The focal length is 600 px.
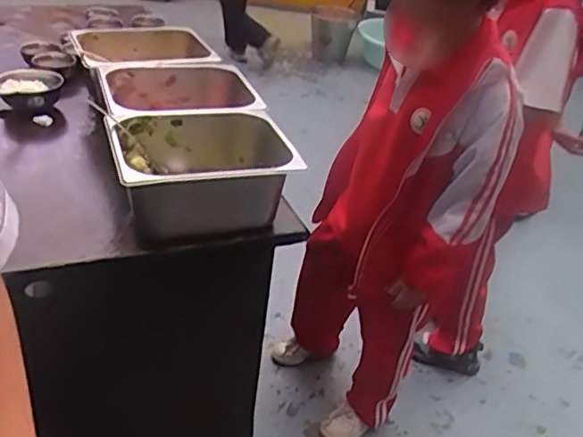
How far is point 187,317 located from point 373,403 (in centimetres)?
63.5

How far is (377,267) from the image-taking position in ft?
4.209

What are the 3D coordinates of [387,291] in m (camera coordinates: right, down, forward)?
(0.208, 0.158, 1.299)

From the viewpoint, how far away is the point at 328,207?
139.2 cm

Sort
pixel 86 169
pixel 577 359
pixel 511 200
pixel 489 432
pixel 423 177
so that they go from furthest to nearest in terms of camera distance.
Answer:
pixel 577 359
pixel 489 432
pixel 511 200
pixel 86 169
pixel 423 177

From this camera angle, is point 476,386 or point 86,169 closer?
point 86,169

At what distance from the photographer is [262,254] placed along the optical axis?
47.01 inches

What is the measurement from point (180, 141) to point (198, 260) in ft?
0.880

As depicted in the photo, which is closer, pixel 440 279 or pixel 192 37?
pixel 440 279

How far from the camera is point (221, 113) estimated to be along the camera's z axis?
4.125ft

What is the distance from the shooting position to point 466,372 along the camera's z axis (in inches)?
73.31

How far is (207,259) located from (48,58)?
0.890m

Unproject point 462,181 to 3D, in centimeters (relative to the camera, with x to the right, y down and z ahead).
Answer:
(32.1, -7.0, 112.5)

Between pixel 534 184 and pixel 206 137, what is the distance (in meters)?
0.813

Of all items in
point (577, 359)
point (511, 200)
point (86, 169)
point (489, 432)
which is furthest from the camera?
point (577, 359)

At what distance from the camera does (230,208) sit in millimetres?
1109

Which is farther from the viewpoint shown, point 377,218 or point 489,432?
point 489,432

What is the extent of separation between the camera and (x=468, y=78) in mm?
1102

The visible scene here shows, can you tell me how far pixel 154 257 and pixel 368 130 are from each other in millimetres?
520

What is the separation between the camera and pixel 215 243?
3.755 ft

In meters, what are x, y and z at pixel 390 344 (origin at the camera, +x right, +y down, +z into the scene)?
(0.238, 0.303, 1.432)

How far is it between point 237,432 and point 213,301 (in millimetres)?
520

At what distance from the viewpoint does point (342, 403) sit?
1.671 meters
